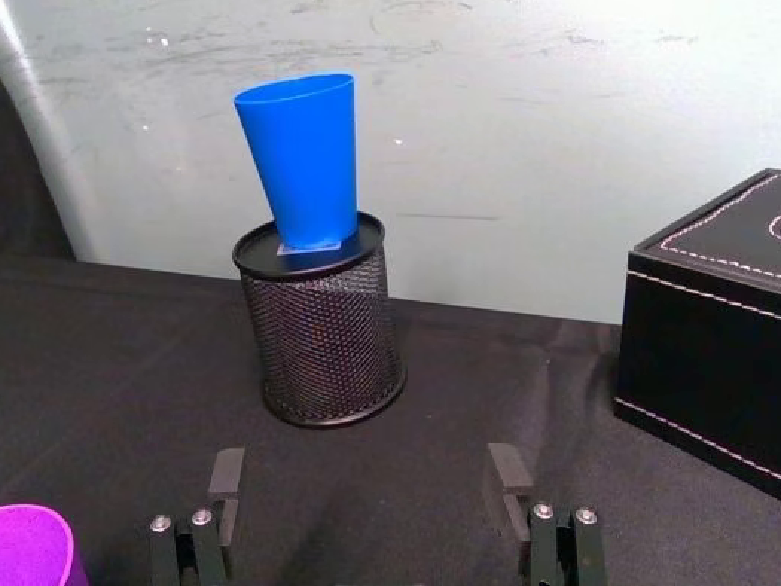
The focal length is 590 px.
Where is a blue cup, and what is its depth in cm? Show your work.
Pixel: (302, 158)
Endpoints: (256, 169), (355, 160)
Size in pixels = √((355 − 256)² + (169 − 160)²) = 99 px
True size ≈ 5.1 cm
Distance from the camera = focal length × true size / size in pixels = 590 × 5.1 / 99 = 30.4 cm
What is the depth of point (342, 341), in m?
0.302
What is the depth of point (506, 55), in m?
0.562
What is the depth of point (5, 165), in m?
0.877
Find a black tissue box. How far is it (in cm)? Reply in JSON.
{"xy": [728, 323], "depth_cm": 23.1}
